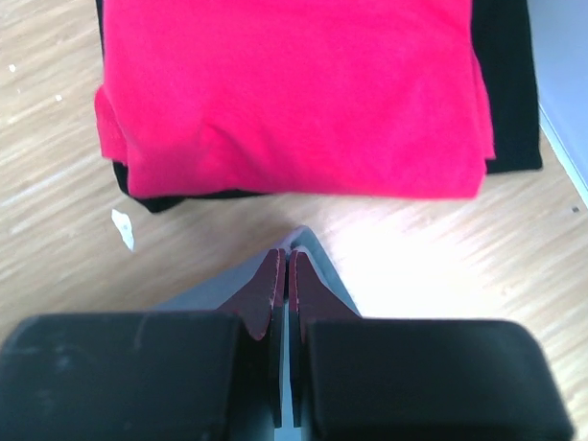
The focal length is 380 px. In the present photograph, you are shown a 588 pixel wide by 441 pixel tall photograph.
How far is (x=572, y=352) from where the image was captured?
27.0 cm

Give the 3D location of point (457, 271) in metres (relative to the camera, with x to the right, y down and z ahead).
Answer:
(0.116, 0.037, 0.267)

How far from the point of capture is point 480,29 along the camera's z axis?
0.25m

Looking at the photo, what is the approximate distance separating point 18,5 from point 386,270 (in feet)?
1.03

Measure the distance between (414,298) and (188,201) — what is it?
0.17 meters

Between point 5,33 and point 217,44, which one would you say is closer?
point 217,44

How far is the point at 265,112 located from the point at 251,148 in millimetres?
20

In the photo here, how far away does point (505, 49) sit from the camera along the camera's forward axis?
0.25 metres

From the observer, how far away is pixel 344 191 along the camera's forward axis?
0.686 ft

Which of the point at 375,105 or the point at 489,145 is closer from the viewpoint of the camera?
the point at 375,105

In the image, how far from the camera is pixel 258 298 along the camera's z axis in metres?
0.10

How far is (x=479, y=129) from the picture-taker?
0.744 ft

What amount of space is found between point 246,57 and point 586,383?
0.32 metres

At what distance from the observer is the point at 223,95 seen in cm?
18.7

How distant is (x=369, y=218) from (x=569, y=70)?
0.18m

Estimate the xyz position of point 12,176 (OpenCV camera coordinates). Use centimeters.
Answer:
(-19.0, -3.0, 25.2)

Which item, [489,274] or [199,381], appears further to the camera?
[489,274]

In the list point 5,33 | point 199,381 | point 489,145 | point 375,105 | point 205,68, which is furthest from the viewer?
point 5,33

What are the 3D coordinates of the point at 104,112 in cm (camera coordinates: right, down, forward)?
(-10.0, -5.7, 19.6)

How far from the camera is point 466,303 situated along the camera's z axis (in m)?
0.27

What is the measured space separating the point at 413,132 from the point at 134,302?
20.9 centimetres

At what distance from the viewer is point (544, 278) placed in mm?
271

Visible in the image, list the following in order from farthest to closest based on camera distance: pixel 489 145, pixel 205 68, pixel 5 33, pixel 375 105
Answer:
pixel 5 33 → pixel 489 145 → pixel 375 105 → pixel 205 68
